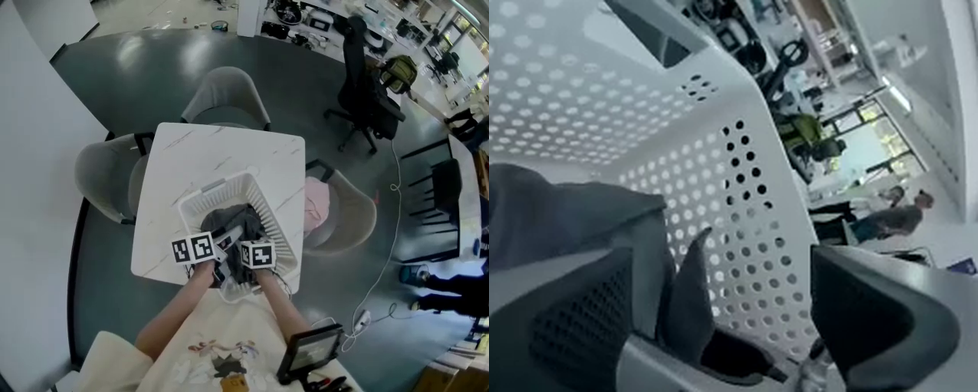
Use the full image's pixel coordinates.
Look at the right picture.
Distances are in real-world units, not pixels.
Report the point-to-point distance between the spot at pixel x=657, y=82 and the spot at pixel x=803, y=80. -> They're about 2.844 metres apart.
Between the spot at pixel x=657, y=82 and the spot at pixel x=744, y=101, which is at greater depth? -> The spot at pixel x=744, y=101 is farther.
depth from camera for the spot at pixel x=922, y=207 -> 3.078 metres from the camera.
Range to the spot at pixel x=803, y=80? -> Around 2.657 metres.
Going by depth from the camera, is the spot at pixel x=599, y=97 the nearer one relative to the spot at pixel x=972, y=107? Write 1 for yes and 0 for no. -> 1
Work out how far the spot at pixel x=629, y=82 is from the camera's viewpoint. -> 0.177 metres, roughly.
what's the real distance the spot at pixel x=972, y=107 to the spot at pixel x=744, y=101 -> My estimate is 3.556 metres.
